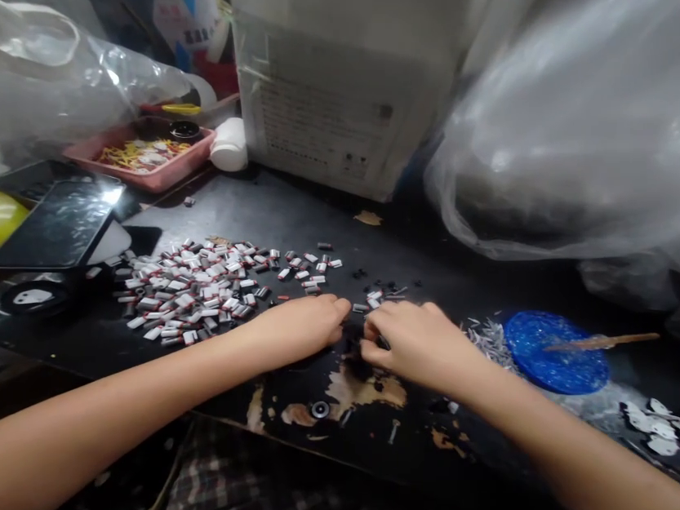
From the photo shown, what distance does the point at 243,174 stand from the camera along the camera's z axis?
1.594 feet

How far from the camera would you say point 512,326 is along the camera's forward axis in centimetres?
34.7

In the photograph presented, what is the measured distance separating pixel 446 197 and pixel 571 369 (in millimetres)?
327

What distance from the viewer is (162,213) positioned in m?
0.392

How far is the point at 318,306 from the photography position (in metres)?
0.250

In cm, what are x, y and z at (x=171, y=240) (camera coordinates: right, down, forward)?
(-23.3, -2.6, 35.9)

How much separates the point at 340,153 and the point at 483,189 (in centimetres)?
23.0

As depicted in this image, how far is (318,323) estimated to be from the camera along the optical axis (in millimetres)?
228

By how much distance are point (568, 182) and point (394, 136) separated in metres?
0.246

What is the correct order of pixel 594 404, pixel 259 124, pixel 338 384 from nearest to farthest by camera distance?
pixel 338 384 → pixel 594 404 → pixel 259 124

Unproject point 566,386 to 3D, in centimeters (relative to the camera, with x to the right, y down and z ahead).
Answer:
(26.4, 20.7, 30.3)

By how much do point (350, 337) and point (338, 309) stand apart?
0.234 feet

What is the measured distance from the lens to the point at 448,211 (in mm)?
385

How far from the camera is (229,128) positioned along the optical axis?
488 millimetres

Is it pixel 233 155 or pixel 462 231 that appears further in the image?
pixel 233 155

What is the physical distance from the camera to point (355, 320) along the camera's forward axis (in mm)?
323

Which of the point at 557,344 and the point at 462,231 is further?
the point at 462,231

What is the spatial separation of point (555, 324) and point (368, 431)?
0.307m

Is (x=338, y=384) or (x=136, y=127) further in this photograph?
(x=136, y=127)

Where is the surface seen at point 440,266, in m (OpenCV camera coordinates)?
(0.158, 0.025, 0.415)

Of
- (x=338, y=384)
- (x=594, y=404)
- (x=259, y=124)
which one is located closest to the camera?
(x=338, y=384)

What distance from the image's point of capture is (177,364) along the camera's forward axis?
0.594ft

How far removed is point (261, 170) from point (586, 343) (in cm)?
60.5
